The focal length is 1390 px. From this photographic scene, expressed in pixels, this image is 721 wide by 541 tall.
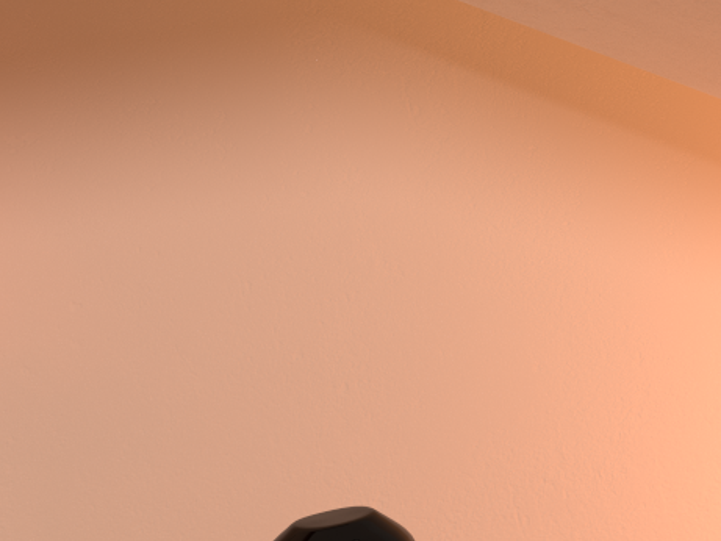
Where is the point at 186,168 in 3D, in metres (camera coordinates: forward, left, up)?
(2.62, 0.33, 0.19)

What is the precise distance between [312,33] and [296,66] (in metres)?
0.07

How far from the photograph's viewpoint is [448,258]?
2622 millimetres

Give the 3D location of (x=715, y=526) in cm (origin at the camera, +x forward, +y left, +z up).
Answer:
(263, -66, -47)

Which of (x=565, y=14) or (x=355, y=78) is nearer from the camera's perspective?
(x=565, y=14)

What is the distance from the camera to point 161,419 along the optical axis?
8.55ft

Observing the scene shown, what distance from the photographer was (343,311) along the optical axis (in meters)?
2.62

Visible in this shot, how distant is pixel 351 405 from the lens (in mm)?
2615

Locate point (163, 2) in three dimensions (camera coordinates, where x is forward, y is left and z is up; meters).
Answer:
(2.63, 0.38, 0.52)

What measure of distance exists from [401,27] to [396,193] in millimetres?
319

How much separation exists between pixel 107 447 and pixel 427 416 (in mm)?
606

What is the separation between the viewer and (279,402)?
2.61m

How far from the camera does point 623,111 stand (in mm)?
2638

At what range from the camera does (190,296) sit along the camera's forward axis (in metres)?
2.61

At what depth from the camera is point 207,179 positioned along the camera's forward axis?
2.62 meters

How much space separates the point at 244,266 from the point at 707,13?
3.83 feet

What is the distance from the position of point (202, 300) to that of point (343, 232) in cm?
30

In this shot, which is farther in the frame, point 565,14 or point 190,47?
point 190,47

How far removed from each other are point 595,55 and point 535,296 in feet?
1.55

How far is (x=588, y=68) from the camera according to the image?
264cm

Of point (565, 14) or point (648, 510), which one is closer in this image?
point (565, 14)
